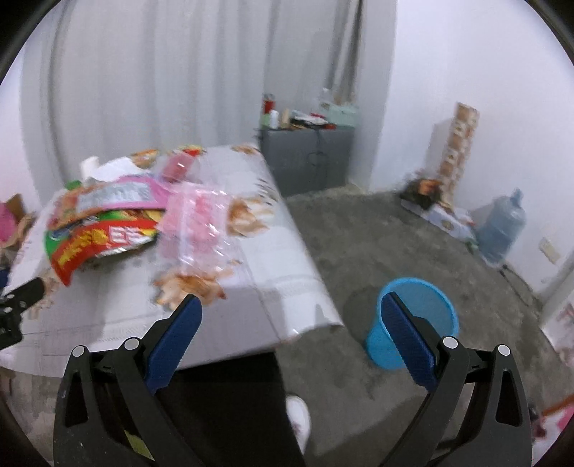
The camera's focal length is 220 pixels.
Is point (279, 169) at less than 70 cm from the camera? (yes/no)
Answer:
No
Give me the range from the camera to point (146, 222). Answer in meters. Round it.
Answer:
0.24 m
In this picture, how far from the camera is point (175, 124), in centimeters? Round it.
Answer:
93 cm
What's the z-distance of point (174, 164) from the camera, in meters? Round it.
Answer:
0.32 m
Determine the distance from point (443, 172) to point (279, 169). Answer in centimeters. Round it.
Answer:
108 cm
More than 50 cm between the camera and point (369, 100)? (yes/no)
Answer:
Yes
